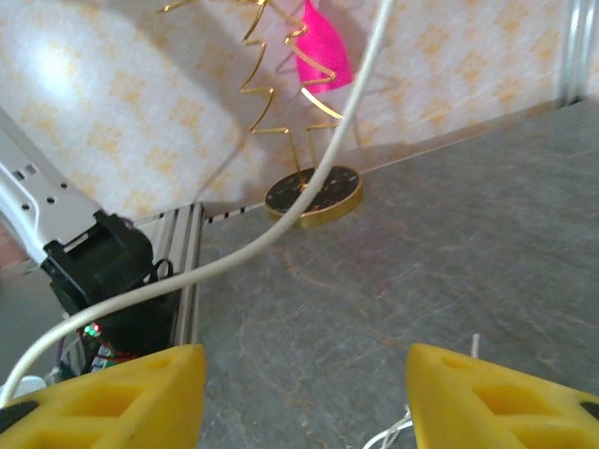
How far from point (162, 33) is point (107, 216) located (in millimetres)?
343

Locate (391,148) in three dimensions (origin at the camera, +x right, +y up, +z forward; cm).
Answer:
(17.5, 14.5, 70.4)

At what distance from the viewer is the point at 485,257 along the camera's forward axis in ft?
1.286

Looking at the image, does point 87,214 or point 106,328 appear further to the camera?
point 106,328

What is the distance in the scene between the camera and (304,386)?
0.323 metres

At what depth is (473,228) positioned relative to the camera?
0.436 meters

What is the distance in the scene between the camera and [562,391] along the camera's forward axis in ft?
0.219

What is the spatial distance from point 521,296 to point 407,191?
23.5 cm

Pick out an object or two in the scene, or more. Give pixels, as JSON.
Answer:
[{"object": "gold wire stand", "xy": [335, 187]}, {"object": "white cable", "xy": [235, 255]}]

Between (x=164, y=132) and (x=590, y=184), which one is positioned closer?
(x=590, y=184)

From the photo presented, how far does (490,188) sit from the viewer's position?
49.3cm

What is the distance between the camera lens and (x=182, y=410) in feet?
0.255

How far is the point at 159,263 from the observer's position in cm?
47.3

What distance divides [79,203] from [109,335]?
0.460 feet

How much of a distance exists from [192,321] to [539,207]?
1.410 feet

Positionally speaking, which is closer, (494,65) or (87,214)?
(87,214)

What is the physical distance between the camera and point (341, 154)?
0.694m

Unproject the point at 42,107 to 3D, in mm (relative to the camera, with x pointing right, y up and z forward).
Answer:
(-396, 181, 574)
